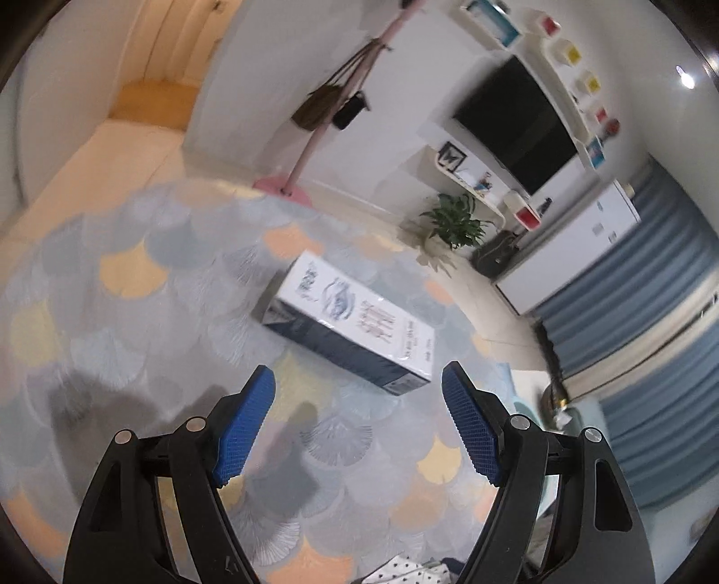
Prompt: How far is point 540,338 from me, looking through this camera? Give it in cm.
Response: The depth is 254.8 centimeters.

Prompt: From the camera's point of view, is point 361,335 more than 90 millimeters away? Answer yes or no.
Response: yes

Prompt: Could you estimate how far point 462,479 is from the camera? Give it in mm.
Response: The depth is 208 millimeters.

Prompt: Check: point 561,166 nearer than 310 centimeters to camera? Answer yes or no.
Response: yes

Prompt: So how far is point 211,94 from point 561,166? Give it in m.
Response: Around 2.455 meters, point to point.

